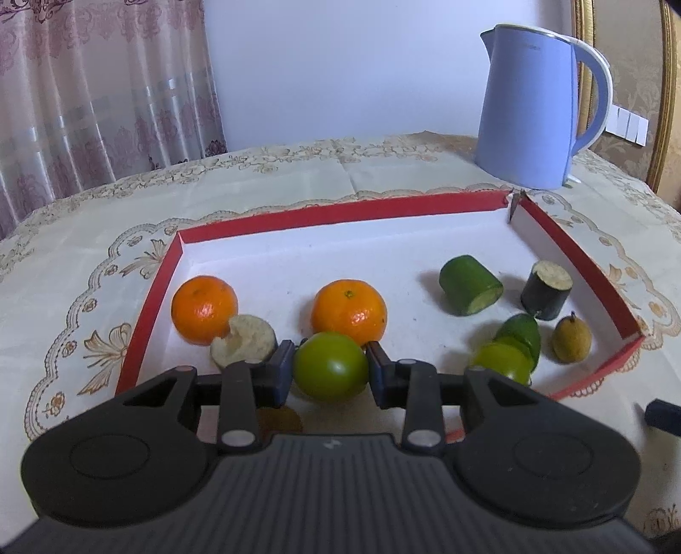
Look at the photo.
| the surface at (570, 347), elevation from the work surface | 20 millimeters. |
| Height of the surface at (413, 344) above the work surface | 0 millimeters. |
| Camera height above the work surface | 156 millimeters. |
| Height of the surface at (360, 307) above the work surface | 37 millimeters. |
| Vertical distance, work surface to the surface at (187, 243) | 23 millimeters. |
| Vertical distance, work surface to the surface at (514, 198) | 33 millimeters. |
